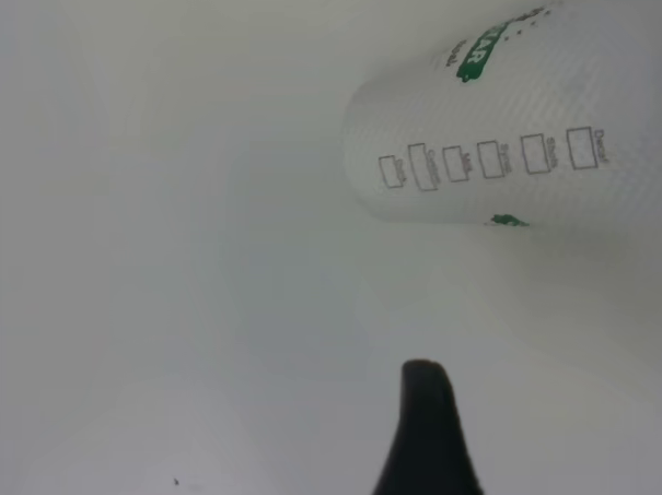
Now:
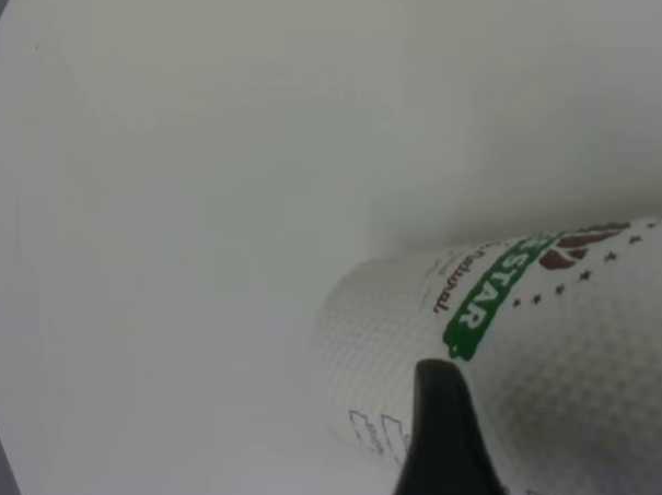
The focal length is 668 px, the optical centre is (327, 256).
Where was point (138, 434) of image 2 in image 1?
[82, 293]
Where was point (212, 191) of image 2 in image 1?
[186, 61]
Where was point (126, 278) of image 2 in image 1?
[85, 145]
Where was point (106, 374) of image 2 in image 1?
[51, 240]
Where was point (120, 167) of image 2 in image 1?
[91, 42]
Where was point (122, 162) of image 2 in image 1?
[93, 37]
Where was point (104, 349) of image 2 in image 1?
[51, 216]
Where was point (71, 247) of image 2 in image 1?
[25, 120]
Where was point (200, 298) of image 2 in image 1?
[163, 157]
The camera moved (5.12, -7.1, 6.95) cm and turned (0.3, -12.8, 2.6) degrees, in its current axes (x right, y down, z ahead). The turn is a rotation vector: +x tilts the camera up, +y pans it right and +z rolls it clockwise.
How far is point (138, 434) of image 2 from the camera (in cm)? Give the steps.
Match in image 1: (82, 293)
Lens distortion: small
With the camera's turn undone = (82, 293) rotated by (-0.3, 12.8, -2.6) degrees = (243, 302)
Disparity in y = 302 − 434 = -132 px
Pixels from centre = 302 − 256 = 46 px
Depth = (focal length × move down − pixels from centre × move ahead) ÷ disparity = (668 × (-7.1) − 46 × 6.95) ÷ (-132) = (-4742.8 − 319.7) ÷ (-132) = -5062.5 ÷ (-132) = 38.4 cm
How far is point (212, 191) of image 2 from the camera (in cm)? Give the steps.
Match in image 1: (186, 61)
Lens distortion: small
With the camera's turn undone = (186, 61) rotated by (-0.3, 12.8, -2.6) degrees = (329, 72)
Disparity in y = 72 − 191 = -119 px
Pixels from centre = 72 − 256 = -184 px
Depth = (focal length × move down − pixels from centre × move ahead) ÷ disparity = (668 × (-7.1) − (-184) × 6.95) ÷ (-119) = (-4742.8 − (-1278.8)) ÷ (-119) = -3464 ÷ (-119) = 29.1 cm
